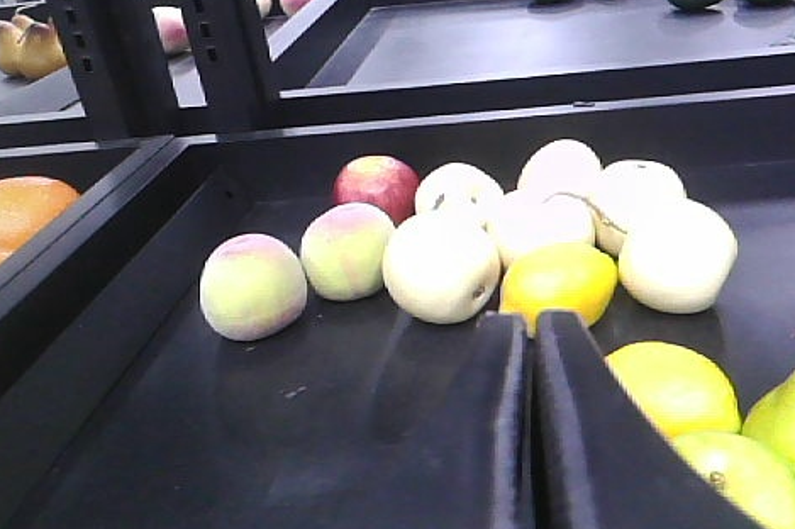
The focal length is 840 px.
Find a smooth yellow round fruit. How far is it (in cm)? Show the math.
Pixel: (563, 275)
Endpoints: (500, 293), (616, 279)
Span in pixels = √((616 - 500)² + (293 - 279)²) = 117 px
Physical span ≈ 8.3 cm
Depth = focal length × physical span / span in pixels = 840 × 8.3 / 117 = 59.6 cm
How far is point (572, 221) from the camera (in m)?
0.64
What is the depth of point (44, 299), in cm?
60.8
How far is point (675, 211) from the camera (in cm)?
59.7
